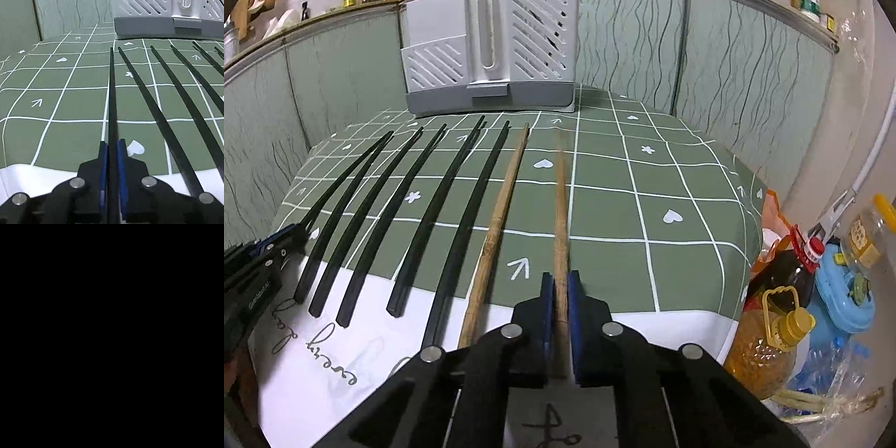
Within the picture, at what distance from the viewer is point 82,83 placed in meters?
0.20

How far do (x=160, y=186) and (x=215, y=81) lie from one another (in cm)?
16.1

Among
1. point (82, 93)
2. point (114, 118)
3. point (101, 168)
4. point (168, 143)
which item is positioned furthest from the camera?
point (82, 93)

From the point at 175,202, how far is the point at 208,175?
5.6cm

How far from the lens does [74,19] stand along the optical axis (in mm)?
710

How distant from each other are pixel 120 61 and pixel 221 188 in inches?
7.44

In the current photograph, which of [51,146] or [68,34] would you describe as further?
[68,34]

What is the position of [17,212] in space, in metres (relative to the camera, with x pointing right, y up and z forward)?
(-0.037, -0.040, 0.058)

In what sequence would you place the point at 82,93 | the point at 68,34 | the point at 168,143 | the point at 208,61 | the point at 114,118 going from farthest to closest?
1. the point at 68,34
2. the point at 208,61
3. the point at 82,93
4. the point at 114,118
5. the point at 168,143

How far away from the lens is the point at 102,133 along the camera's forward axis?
0.466ft

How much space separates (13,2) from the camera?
1.919ft

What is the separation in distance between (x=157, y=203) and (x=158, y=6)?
29.7 centimetres

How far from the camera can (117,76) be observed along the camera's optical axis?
8.04 inches

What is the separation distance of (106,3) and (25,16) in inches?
14.75

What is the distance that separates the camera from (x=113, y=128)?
14.4cm

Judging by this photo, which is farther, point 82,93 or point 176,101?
point 82,93

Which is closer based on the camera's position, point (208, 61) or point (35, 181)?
point (35, 181)

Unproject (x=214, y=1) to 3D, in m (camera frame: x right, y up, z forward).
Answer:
(0.184, 0.194, 0.247)

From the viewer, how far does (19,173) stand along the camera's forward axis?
4.53 inches

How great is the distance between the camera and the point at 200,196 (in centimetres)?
6.6

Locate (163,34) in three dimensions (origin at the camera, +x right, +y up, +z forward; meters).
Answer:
(0.090, 0.135, 0.290)

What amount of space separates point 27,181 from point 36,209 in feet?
0.16

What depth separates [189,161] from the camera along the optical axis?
11.6 centimetres
